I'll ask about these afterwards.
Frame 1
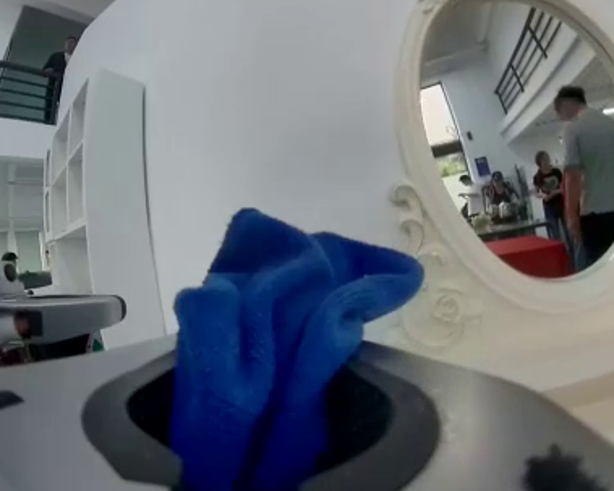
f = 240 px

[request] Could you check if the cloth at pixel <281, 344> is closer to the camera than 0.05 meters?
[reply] no
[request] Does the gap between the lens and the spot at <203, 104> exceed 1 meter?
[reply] no
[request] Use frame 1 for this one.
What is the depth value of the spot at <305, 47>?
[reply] 0.491 meters
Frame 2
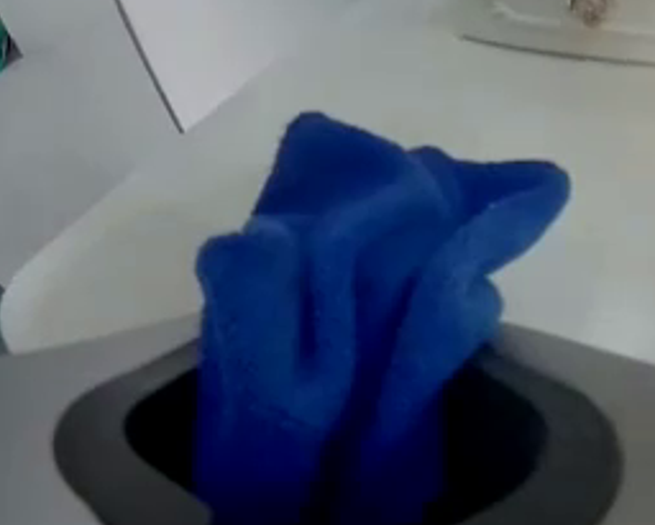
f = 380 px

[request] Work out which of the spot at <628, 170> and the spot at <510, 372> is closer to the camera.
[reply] the spot at <510, 372>
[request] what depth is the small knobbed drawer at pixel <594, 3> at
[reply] 0.143 meters
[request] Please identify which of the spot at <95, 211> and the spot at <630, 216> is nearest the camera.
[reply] the spot at <630, 216>
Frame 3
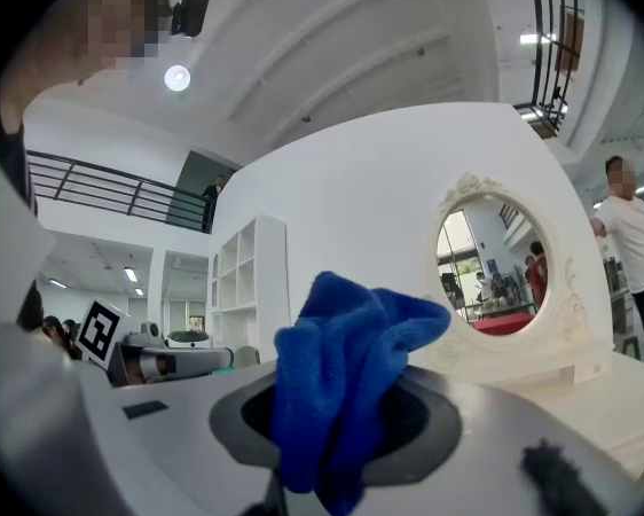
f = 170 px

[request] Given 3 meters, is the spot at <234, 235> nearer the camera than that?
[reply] yes
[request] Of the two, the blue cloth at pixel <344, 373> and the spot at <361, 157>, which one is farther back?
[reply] the spot at <361, 157>
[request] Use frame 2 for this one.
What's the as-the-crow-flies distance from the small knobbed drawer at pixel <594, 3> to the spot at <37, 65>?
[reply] 0.936 meters
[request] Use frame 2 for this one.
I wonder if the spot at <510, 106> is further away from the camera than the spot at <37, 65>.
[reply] no
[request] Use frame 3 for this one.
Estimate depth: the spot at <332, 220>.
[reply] 1.059 meters
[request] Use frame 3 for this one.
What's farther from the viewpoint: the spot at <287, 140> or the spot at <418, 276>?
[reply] the spot at <287, 140>
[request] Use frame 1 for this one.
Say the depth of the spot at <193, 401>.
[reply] 0.065 meters
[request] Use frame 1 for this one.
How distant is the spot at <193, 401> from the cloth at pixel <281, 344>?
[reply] 0.034 meters
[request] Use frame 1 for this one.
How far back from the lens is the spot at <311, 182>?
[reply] 0.544 meters
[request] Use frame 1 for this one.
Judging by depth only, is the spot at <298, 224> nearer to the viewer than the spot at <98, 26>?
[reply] yes
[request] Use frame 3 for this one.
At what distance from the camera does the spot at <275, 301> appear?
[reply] 1.111 meters
